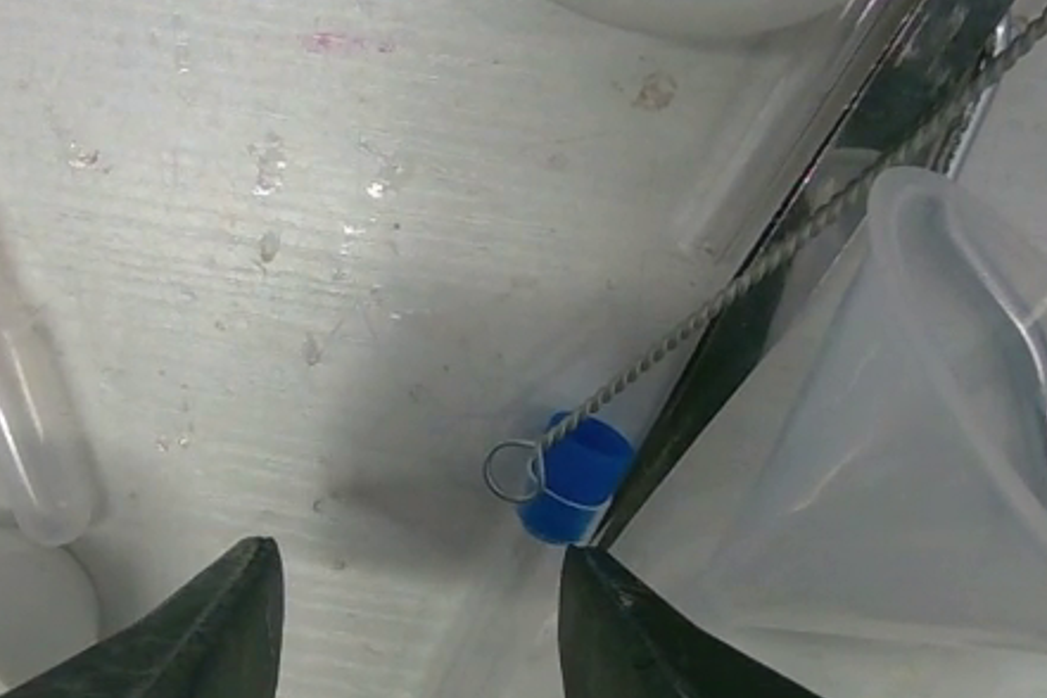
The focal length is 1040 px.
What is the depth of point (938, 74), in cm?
12.6
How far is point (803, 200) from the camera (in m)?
0.14
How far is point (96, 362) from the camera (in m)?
0.17
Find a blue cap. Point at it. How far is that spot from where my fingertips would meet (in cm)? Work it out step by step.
Where the fingertips would meet: pixel (417, 559), depth: about 14.9 cm
Blue cap: pixel (589, 459), depth: about 15.1 cm
Ahead = object depth - fingertip depth = 15.1 - 14.9 = 0.2 cm
Right of the fingertips: about 2.5 cm
Down from the fingertips: about -1.4 cm
Total distance = sqrt(ahead^2 + right^2 + down^2) = sqrt(0.2^2 + 2.5^2 + (-1.4)^2) = 2.9 cm
